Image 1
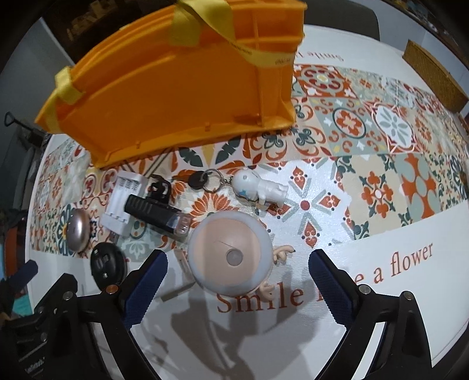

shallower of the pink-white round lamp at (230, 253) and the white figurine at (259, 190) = pink-white round lamp
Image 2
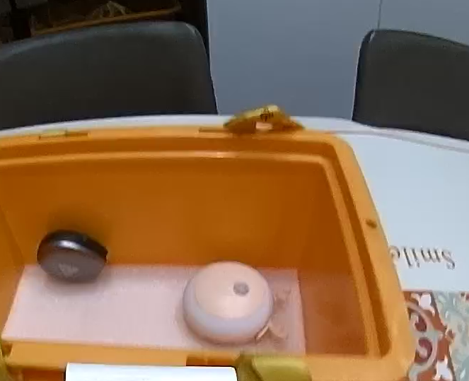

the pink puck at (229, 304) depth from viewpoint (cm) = 31.9
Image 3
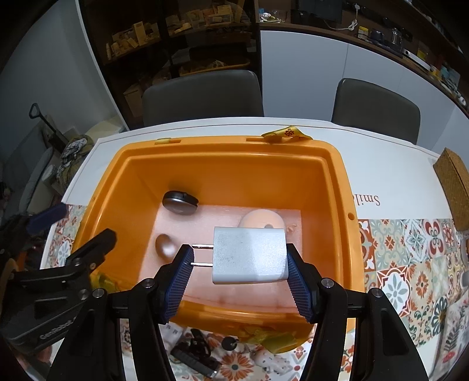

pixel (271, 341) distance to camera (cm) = 9.2
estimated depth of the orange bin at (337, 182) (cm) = 15.9
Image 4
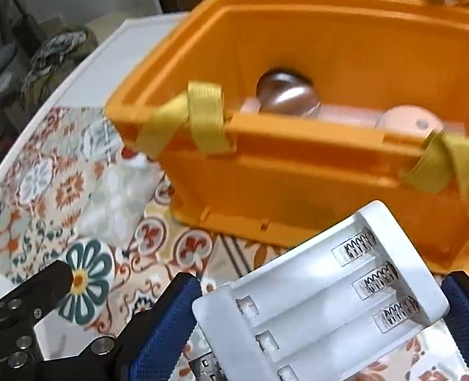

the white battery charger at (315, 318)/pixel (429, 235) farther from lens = pixel (429, 235)
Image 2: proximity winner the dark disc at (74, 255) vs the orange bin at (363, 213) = orange bin
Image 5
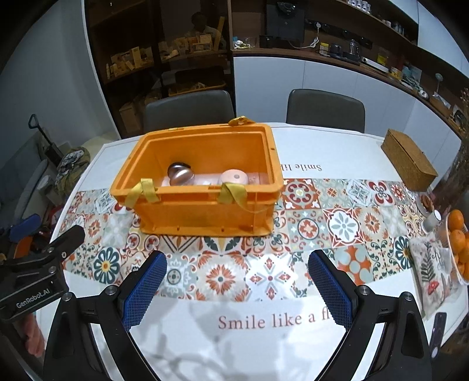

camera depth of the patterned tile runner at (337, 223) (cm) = 37.4
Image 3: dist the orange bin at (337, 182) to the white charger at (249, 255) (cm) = 11.8
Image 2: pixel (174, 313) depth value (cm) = 34.8
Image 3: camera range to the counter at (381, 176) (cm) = 32.9
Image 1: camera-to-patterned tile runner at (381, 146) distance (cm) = 17.3
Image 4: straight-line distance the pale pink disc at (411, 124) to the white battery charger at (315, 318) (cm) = 24.0
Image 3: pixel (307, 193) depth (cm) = 24.5
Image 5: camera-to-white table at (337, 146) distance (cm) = 55.4
